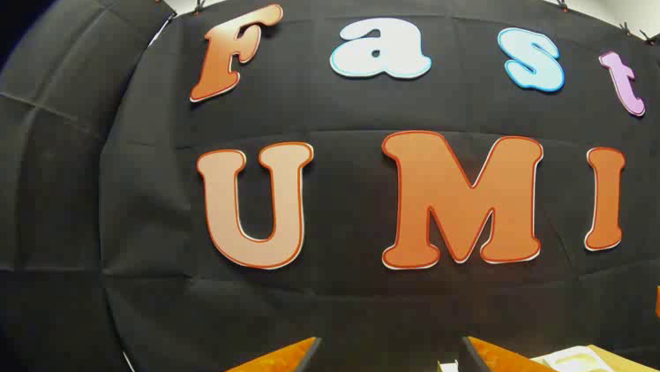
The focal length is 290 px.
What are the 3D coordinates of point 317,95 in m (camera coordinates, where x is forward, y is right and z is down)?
(0.651, -0.038, -0.245)

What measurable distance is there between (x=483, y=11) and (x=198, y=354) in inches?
56.96

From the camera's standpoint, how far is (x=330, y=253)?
2.100 ft

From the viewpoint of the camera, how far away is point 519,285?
50.2 centimetres

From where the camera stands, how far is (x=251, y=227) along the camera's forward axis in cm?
67.3

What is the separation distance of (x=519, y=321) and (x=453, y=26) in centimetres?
89.3

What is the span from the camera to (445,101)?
0.587 m

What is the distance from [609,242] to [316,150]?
0.824 meters

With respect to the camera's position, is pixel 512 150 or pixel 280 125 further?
pixel 280 125

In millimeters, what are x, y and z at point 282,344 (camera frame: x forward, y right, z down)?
(648, -150, 473)

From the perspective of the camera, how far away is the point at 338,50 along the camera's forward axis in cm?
64.4

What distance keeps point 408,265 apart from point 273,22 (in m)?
0.834

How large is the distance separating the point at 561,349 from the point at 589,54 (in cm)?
105.3

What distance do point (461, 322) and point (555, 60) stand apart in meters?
0.865

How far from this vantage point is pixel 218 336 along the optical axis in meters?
0.674

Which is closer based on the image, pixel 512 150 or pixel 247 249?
pixel 512 150

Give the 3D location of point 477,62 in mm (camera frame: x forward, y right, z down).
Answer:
(584, 352, -369)

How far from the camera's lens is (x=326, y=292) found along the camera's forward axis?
24.87 inches

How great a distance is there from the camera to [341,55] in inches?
25.25

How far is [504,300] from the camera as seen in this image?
0.507m

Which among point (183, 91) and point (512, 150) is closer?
point (512, 150)
